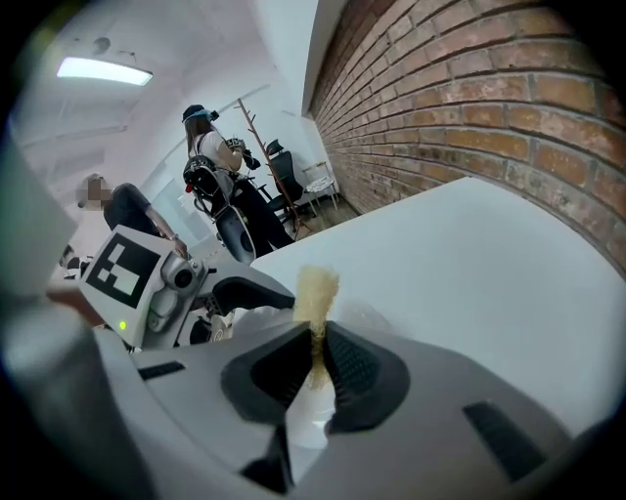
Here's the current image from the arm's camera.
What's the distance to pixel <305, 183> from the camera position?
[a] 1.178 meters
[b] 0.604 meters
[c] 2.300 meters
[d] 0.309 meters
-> [c]
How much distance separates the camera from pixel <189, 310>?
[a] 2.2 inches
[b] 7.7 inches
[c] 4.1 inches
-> [c]
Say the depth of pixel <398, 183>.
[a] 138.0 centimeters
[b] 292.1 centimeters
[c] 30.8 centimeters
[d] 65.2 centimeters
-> [d]
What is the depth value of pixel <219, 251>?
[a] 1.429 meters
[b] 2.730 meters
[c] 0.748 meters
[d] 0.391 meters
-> [b]
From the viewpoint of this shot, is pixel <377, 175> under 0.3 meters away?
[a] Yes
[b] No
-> [b]
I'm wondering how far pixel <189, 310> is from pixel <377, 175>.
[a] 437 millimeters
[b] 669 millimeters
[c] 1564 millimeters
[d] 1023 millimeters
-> [d]
